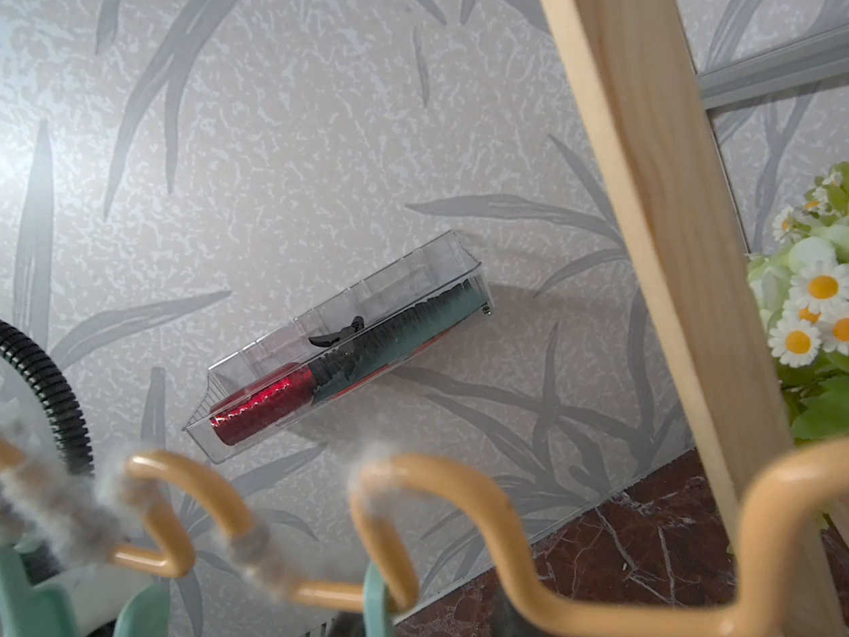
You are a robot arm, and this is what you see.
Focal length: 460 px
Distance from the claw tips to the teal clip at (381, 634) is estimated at 18 millimetres.
